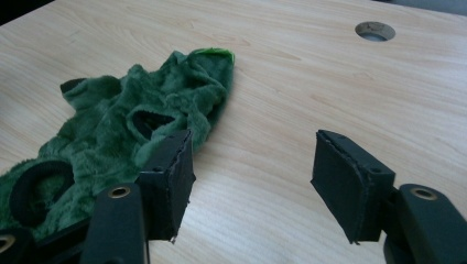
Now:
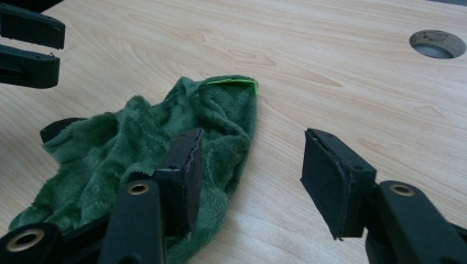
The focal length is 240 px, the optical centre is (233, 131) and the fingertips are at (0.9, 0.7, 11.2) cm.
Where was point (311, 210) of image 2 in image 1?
[272, 140]
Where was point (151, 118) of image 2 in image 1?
[149, 79]
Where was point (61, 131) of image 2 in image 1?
[78, 84]
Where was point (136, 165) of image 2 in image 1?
[139, 106]
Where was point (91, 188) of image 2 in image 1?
[104, 122]
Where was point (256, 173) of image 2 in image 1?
[230, 117]
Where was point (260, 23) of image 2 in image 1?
[239, 15]
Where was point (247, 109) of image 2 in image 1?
[225, 72]
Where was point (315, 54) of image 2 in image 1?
[282, 37]
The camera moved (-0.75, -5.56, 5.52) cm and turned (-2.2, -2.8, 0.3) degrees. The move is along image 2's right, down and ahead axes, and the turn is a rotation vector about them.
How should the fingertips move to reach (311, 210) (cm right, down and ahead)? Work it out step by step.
Same point in image 1: (272, 140)
Lens distortion: small
With the camera's turn undone = (272, 140) rotated by (2.2, 2.8, -0.3) degrees = (284, 131)
Shift in y = 131 - 210 = -79 px
Pixels from centre = 131 - 131 = 0 px
Depth = (focal length · move down - pixels from centre · move ahead) / shift = (240 · (-5.56) - 0 · 5.52) / (-79) = (-1334.4 - 0) / (-79) = -1334.4 / (-79) = 16.9 cm
Right of the camera = (x - centre x) · depth / focal length = (311 - 233) · 16.9 / 240 = 5.5 cm
Down from the camera = (y - centre y) · depth / focal length = (210 - 131) · 16.9 / 240 = 5.6 cm
From the fingertips = (right, down, depth) - fingertips = (5.5, 5.6, 16.9) - (0.9, 0.7, 11.2) = (4.6, 4.9, 5.7) cm
Between the fingers? no
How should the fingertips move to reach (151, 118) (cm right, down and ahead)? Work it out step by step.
Same point in image 1: (149, 79)
Lens distortion: small
With the camera's turn undone = (149, 79) rotated by (2.2, 2.8, -0.3) degrees = (161, 71)
Shift in y = 71 - 118 = -47 px
Pixels from centre = 71 - 131 = -60 px
Depth = (focal length · move down - pixels from centre · move ahead) / shift = (240 · (-5.56) - (-60) · 5.52) / (-47) = (-1334.4 - (-331.2)) / (-47) = -1003.2 / (-47) = 21.3 cm
Right of the camera = (x - centre x) · depth / focal length = (151 - 233) · 21.3 / 240 = -7.3 cm
Down from the camera = (y - centre y) · depth / focal length = (118 - 131) · 21.3 / 240 = -1.2 cm
From the fingertips = (right, down, depth) - fingertips = (-7.3, -1.2, 21.3) - (0.9, 0.7, 11.2) = (-8.2, -1.9, 10.1) cm
Between the fingers? no
